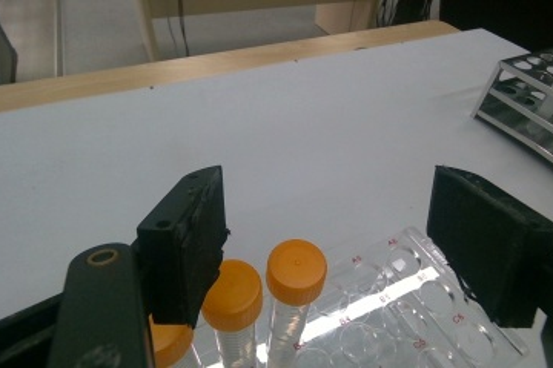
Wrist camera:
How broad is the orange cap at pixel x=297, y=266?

Something like 2.0 centimetres.

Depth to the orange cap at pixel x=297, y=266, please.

It's 11.4 centimetres away.

